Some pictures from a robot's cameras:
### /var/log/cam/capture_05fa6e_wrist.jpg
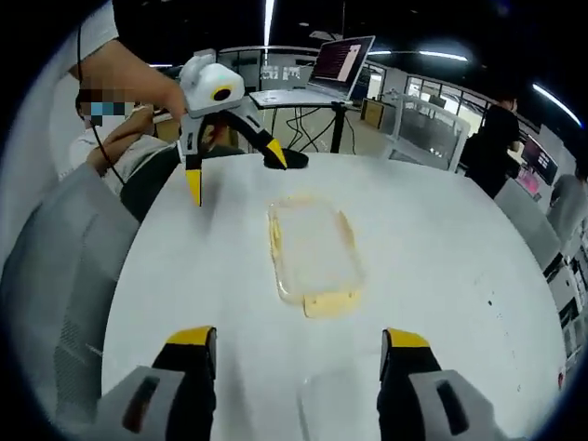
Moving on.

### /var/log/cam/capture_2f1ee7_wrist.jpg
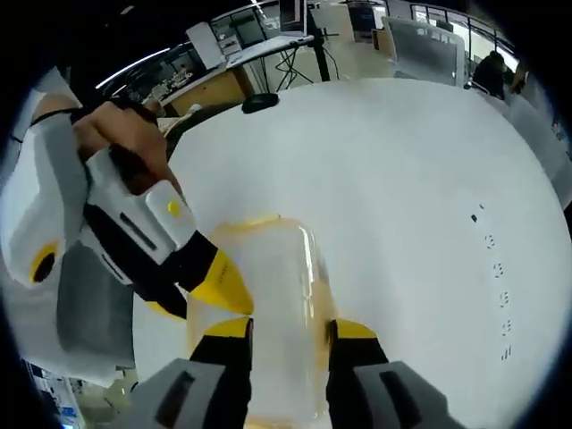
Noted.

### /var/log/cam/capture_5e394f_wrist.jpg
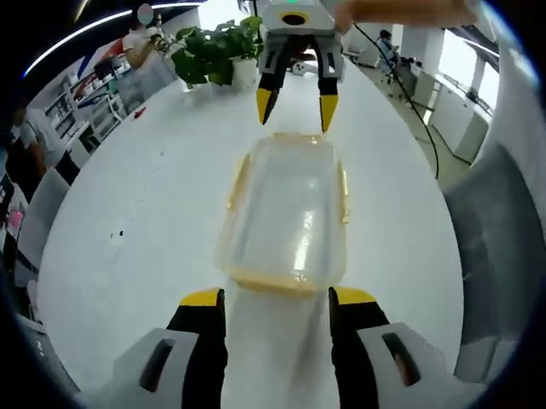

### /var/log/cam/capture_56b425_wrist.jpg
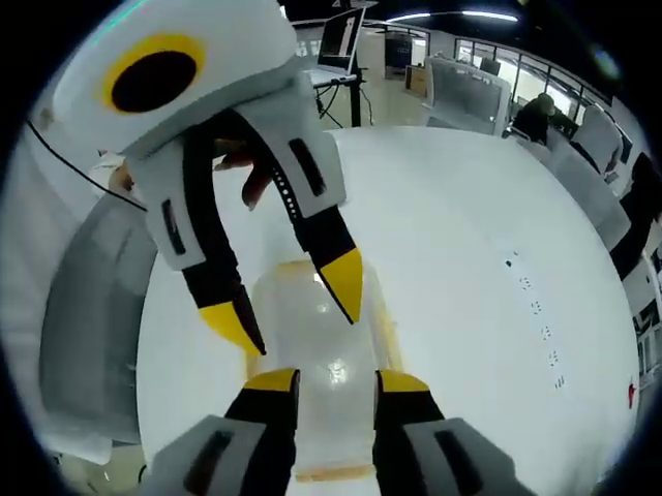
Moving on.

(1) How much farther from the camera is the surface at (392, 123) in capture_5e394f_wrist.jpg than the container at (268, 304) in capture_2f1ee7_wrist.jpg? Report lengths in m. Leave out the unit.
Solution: 0.194
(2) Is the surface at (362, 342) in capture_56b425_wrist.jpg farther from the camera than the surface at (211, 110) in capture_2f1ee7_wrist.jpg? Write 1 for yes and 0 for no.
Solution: 0
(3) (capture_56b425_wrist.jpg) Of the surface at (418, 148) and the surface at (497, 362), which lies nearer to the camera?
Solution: surface at (497, 362)
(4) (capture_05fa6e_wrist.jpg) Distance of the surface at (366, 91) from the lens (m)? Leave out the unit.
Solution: 3.905
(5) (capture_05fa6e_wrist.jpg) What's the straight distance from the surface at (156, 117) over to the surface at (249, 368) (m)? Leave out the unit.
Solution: 1.908
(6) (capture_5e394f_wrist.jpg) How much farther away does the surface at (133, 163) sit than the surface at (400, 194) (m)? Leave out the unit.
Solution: 0.102
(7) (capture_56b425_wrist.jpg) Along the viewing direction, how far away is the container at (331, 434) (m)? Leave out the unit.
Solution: 0.163
